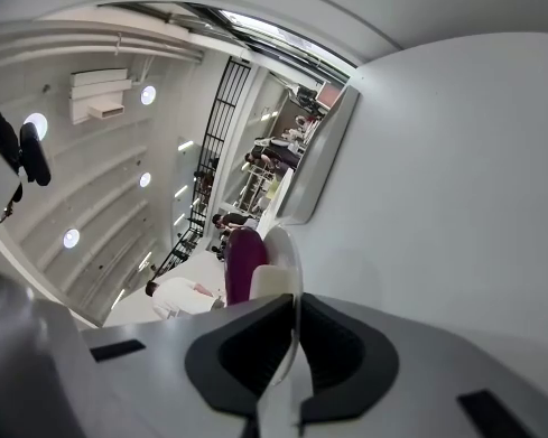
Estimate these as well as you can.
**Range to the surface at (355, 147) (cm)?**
Around 24.9 centimetres.

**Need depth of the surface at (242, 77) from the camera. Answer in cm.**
About 394.7 centimetres.

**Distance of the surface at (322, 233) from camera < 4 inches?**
No.

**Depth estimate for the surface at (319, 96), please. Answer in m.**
I'd say 2.644 metres.

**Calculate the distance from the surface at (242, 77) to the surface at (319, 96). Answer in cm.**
The distance is about 280.0 centimetres.

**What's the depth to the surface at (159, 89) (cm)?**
Roughly 374.4 centimetres from the viewpoint.

